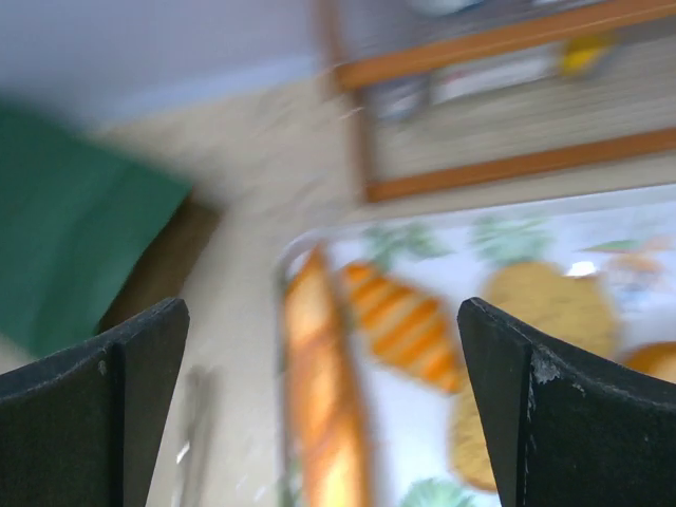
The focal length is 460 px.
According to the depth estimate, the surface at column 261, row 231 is 518 mm from the camera.
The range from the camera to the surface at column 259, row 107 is 576 mm.
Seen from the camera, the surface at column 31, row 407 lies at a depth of 70 mm.
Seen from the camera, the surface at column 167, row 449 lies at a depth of 461 mm.
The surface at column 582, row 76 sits 489 mm from the camera.
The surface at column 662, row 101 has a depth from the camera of 465 mm.
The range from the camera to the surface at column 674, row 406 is 64 mm.
